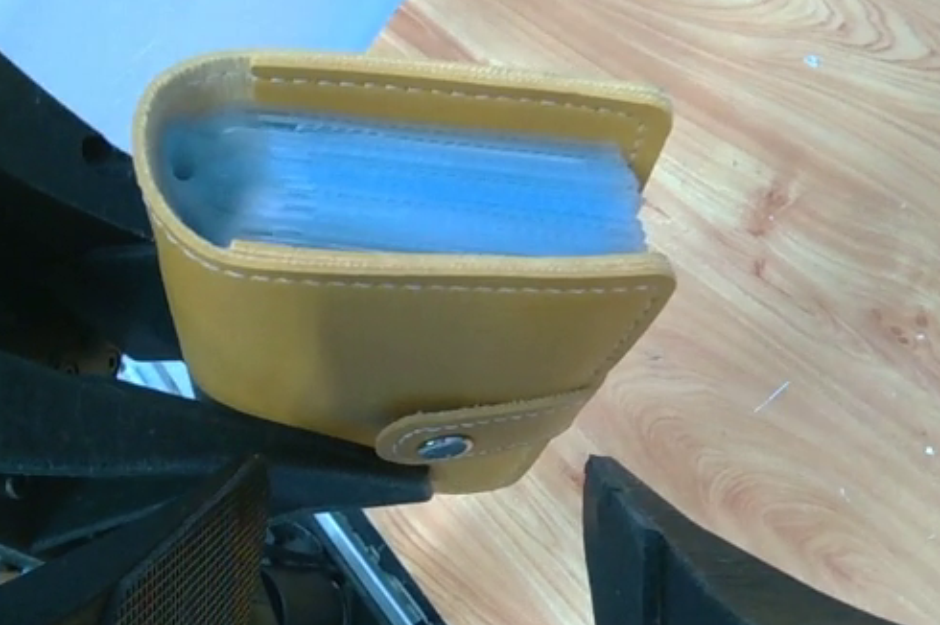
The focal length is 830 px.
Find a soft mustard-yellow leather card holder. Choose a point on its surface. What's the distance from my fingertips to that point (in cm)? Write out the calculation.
Where the fingertips would meet: pixel (425, 477), depth ≈ 14.9 cm
Soft mustard-yellow leather card holder: pixel (413, 353), depth ≈ 12.0 cm
Forward = object depth - fingertip depth = 12.0 - 14.9 = -2.9 cm
Right of the fingertips ≈ -0.1 cm
Down from the fingertips ≈ -2.2 cm
Total distance = √(forward² + right² + down²) = √((-2.9)² + (-0.1)² + (-2.2)²) = 3.6 cm
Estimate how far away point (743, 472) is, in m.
0.40
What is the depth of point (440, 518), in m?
0.48
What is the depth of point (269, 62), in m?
0.11
